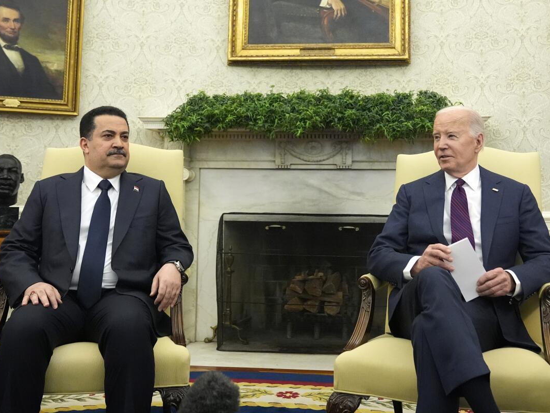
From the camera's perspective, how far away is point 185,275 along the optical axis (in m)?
2.44

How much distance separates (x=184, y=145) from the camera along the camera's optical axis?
4.55 m

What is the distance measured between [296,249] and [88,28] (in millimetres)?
2533

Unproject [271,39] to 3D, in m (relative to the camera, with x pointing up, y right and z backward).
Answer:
(1.36, -0.03, -4.66)

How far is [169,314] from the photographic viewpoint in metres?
2.52

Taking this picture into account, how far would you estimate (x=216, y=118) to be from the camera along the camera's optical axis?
14.1 ft

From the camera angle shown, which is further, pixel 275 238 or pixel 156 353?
pixel 275 238

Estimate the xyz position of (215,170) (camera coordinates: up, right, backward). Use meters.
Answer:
(0.29, -0.49, -4.66)

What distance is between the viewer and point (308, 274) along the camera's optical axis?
448cm

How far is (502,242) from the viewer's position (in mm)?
2407

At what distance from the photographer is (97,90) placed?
4.73 metres

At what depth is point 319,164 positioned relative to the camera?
454cm

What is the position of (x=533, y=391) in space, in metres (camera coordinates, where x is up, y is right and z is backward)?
(-0.59, 0.83, -1.86)

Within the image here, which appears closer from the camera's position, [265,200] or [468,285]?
[468,285]

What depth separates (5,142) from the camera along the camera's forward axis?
4.59 metres

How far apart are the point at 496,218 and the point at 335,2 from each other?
9.21 feet

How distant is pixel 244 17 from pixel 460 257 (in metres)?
3.18

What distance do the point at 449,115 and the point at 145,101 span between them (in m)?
2.86

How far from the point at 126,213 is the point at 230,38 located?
8.43 ft

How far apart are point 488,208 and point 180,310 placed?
4.53 ft

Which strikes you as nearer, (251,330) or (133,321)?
(133,321)
